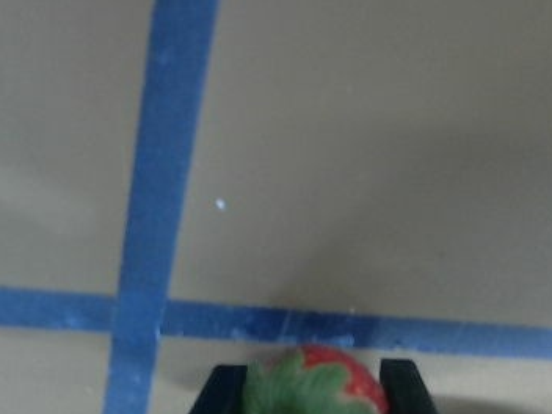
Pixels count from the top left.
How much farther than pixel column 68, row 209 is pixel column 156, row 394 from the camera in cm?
Approximately 2.9cm.

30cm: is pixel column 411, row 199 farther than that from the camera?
no

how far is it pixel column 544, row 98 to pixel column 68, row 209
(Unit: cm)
It's about 8.7cm.

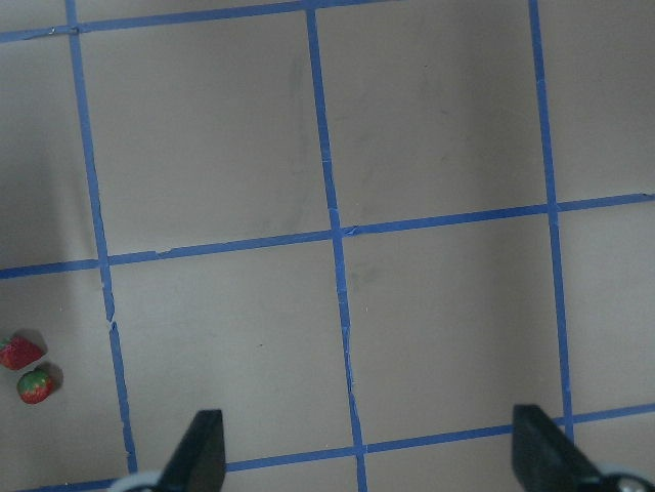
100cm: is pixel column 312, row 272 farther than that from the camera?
no

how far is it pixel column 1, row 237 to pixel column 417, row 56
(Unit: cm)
It's about 46.8cm.

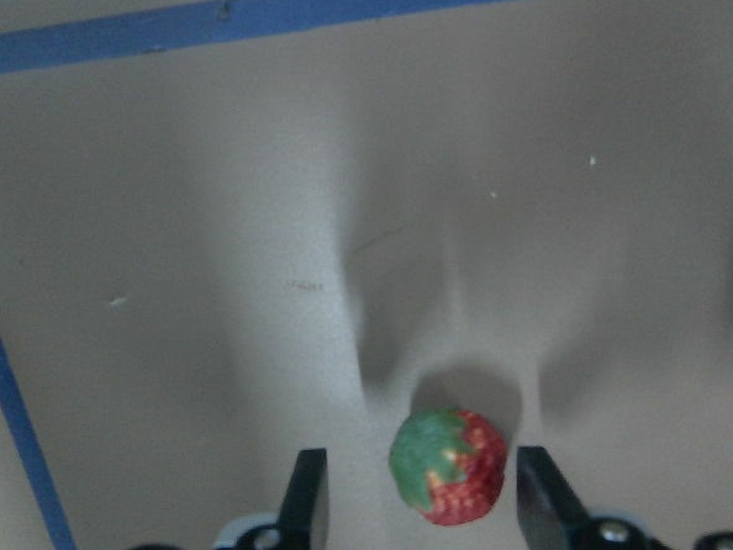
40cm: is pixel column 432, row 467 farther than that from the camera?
no

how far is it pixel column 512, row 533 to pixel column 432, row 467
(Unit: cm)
It's about 5.6cm.

